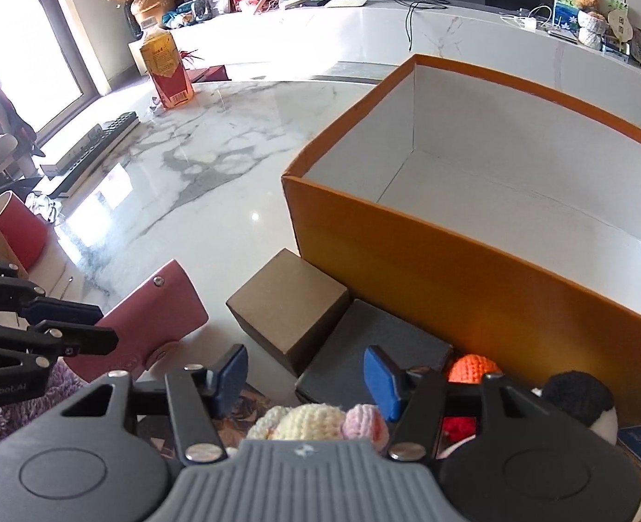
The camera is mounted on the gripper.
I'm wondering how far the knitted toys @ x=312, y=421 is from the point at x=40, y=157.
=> 1.740 metres
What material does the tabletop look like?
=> Marble
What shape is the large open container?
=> It is a rectangular box.
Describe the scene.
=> A large, empty open box with orange-brown outer sides and a white interior sits on a glossy white surface with grey veins. Small closed boxes, a pink case and knitted items lie in front of it, with black and blue gripper parts in the foreground. A keyboard and a bottle are further back near a window.
